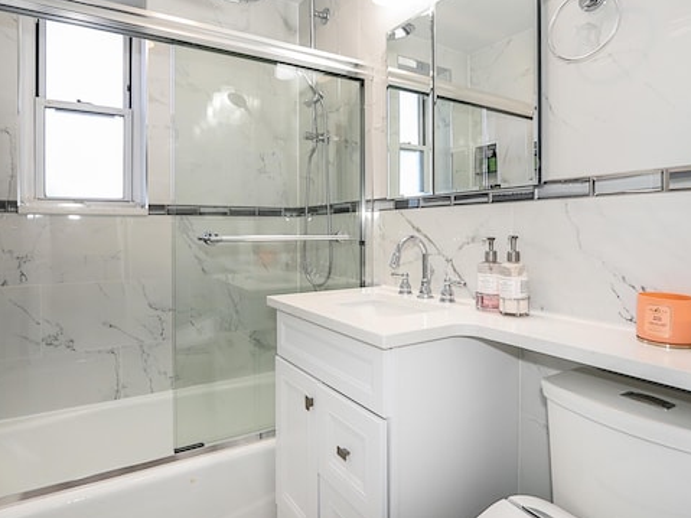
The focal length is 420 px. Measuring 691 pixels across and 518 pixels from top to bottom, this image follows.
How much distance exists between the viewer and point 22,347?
196 centimetres

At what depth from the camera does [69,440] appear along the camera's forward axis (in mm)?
1897

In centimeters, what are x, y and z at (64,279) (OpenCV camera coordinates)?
(-137, 10, 204)

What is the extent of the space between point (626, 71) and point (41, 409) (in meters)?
2.59

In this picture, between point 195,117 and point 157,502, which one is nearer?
point 157,502

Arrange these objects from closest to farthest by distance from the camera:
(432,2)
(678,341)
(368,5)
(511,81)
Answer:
(678,341), (511,81), (432,2), (368,5)

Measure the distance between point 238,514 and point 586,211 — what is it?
1514 millimetres

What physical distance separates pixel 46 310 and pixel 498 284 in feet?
6.68

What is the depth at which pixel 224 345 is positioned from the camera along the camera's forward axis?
1.79 metres

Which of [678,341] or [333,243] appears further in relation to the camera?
[333,243]

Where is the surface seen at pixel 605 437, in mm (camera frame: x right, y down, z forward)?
(497, 342, 828)

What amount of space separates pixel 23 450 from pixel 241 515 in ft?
3.32

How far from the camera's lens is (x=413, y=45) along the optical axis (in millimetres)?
1617

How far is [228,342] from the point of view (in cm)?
180

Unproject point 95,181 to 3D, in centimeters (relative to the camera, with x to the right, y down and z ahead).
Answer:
(-131, -41, 218)

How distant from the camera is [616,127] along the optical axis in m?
1.02

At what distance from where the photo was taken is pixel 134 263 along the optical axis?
2.18 meters

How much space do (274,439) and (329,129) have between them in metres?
1.35

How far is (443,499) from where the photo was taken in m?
1.09

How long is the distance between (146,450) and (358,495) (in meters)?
1.02

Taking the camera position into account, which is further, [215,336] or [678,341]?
[215,336]

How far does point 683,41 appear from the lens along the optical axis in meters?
0.90

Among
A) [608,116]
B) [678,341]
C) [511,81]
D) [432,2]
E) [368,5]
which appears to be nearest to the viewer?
[678,341]
